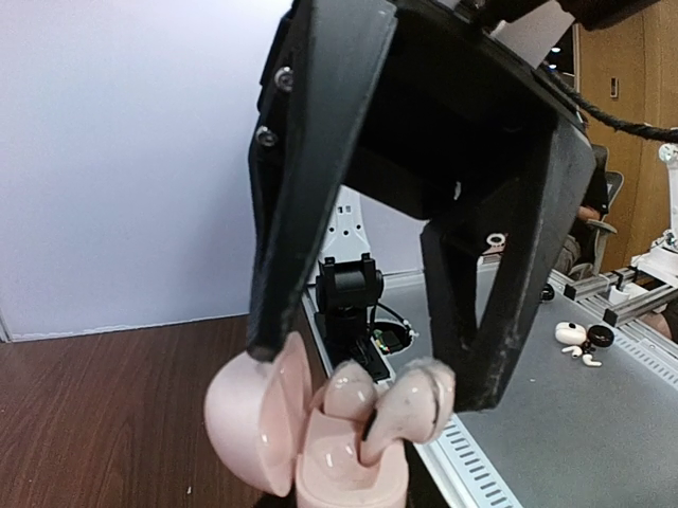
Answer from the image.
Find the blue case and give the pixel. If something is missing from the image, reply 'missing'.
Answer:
missing
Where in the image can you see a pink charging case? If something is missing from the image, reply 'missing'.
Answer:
(334, 466)
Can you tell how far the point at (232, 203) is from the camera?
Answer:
61.1 cm.
